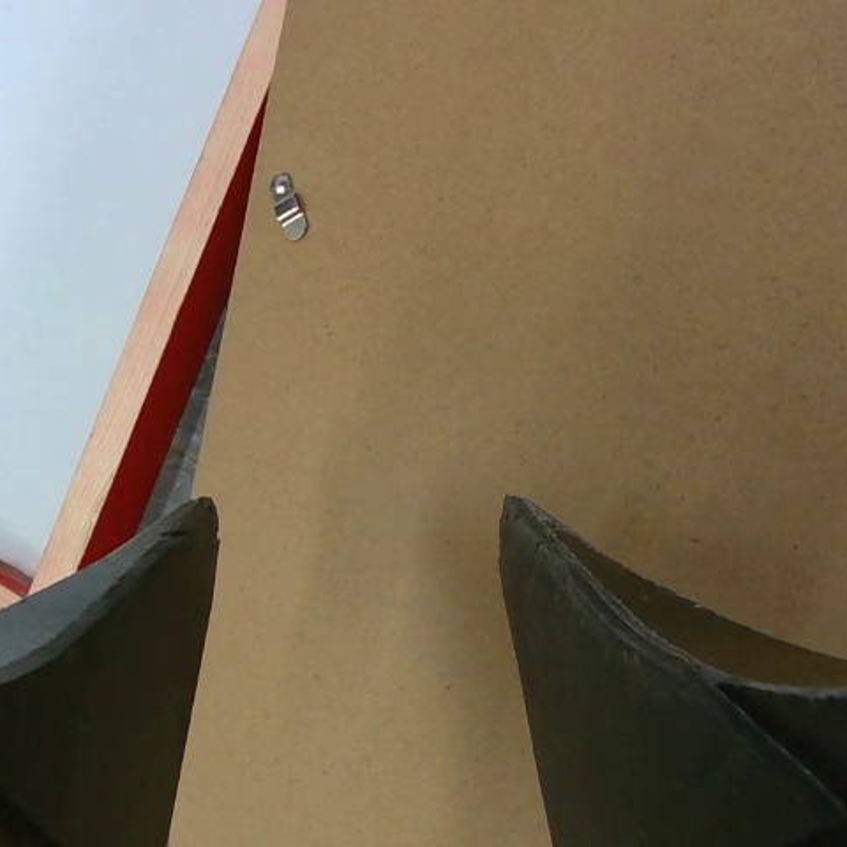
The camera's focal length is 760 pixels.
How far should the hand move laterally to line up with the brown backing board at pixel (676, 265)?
right: 0.07 metres
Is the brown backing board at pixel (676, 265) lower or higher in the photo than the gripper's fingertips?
higher
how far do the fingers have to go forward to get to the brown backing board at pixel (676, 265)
approximately 0.06 metres
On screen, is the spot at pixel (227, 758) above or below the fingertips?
below
